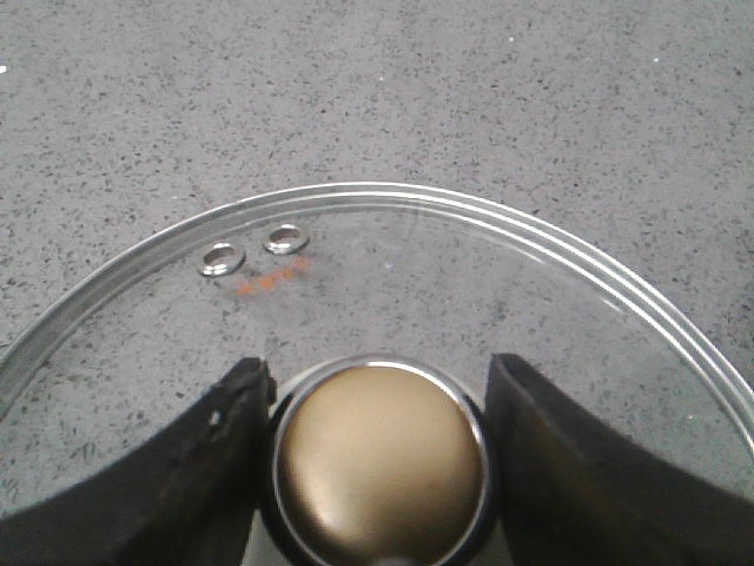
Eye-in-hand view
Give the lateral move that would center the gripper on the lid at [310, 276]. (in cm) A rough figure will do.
left 2cm

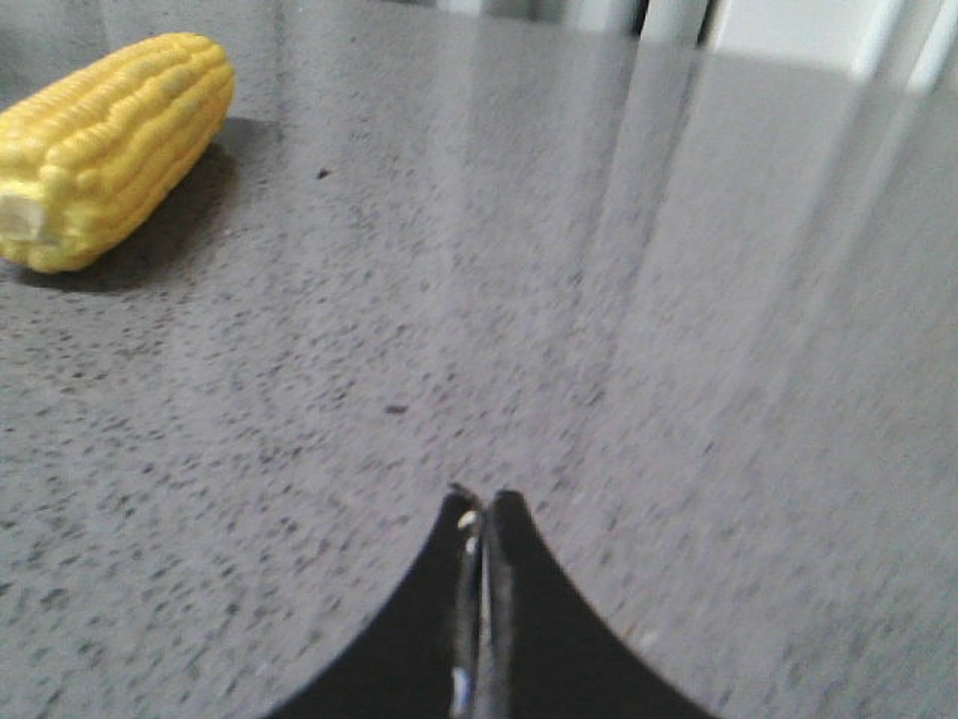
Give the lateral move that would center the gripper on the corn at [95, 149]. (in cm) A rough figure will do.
left 11cm

